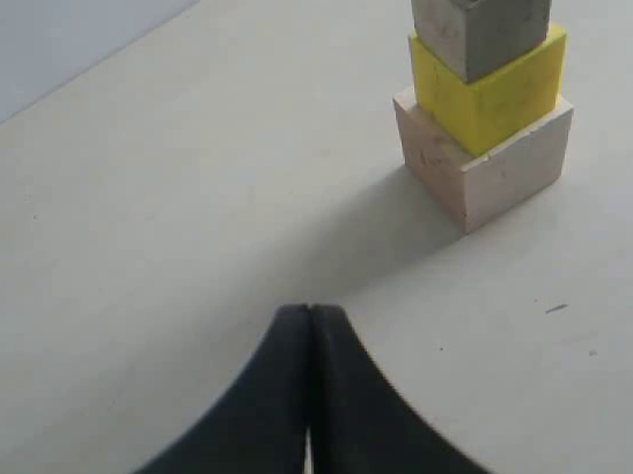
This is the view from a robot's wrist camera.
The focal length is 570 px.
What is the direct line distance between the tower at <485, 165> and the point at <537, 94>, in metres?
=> 0.050 m
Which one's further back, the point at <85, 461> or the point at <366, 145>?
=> the point at <366, 145>
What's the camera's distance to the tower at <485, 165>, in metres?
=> 0.347 m
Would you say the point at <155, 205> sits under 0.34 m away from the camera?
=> no
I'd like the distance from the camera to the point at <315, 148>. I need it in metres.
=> 0.482 m
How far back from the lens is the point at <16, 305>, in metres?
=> 0.482 m
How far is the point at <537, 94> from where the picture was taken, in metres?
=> 0.324 m
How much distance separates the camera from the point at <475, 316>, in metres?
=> 0.380 m
